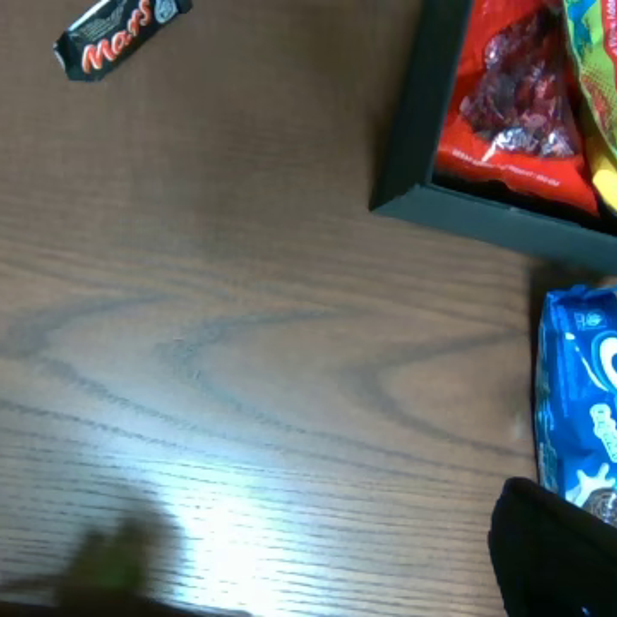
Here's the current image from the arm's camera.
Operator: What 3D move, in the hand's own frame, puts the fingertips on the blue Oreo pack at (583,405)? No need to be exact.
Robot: Right 19 centimetres, then down 11 centimetres, then forward 18 centimetres.
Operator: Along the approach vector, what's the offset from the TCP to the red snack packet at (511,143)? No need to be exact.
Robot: About 23 centimetres.
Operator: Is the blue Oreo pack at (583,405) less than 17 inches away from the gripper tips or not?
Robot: Yes.
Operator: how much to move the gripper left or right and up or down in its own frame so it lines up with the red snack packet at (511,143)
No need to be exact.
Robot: Right 15 centimetres, then up 2 centimetres.
